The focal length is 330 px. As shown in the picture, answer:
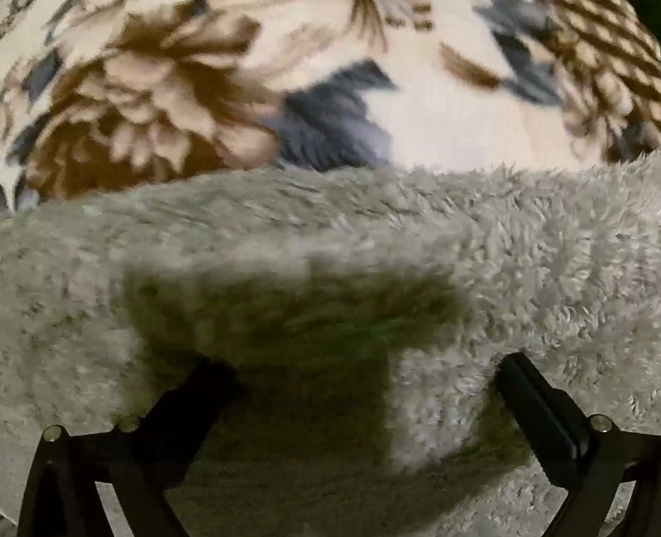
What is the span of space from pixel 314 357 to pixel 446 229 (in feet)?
0.190

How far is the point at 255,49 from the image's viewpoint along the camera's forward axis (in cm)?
11.1

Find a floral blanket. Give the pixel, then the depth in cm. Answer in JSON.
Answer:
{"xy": [268, 76], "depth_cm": 11.0}

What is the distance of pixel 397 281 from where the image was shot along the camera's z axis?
0.096m

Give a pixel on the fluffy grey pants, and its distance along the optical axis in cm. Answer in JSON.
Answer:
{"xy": [468, 260], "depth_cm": 9.5}

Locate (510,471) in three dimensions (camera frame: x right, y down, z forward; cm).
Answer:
(6.8, 8.2, 9.4)

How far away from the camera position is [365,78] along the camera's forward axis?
109mm

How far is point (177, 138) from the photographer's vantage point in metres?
0.109

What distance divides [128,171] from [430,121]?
4.79 inches

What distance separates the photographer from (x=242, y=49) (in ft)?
0.364

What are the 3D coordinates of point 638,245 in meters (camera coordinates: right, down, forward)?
(0.131, -0.009, 0.091)

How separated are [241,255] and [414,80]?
3.65 inches

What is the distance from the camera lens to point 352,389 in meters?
0.099

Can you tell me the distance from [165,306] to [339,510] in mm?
95

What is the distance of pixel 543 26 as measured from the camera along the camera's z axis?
10.6 cm

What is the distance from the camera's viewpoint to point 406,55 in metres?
0.109
